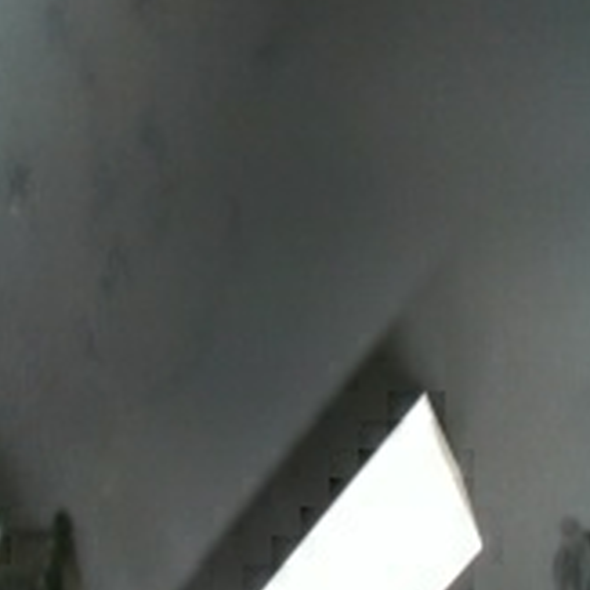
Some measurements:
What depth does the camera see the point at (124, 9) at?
189 mm
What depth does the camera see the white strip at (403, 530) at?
180 mm
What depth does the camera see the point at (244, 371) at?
206 mm
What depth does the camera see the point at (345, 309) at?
201 mm
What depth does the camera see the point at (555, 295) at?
197 mm
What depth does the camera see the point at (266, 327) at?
203 mm
